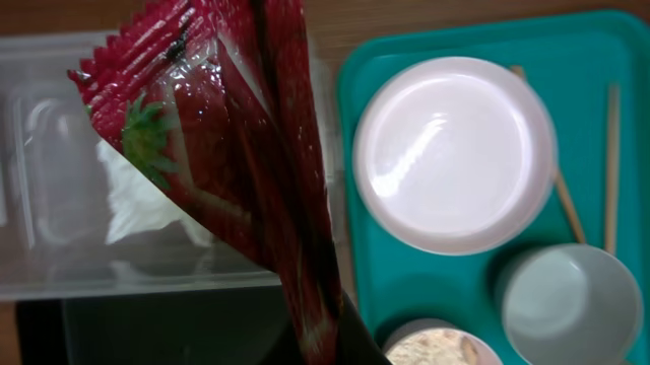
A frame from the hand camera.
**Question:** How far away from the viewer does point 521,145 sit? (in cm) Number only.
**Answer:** 32

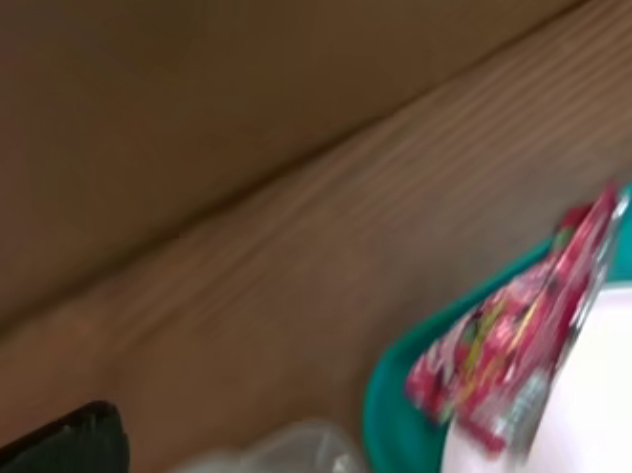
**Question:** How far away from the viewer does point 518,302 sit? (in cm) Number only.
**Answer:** 27

